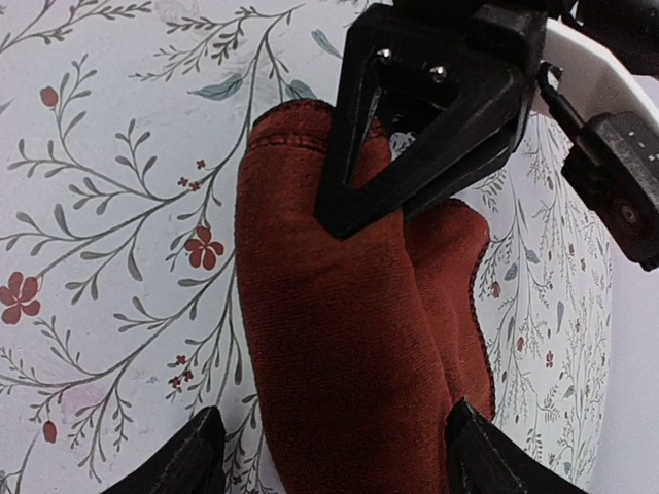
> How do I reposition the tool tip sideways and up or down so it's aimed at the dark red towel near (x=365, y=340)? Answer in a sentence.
Lining the jaws up with the dark red towel near (x=365, y=340) requires a translation of 9 millimetres right and 17 millimetres up.
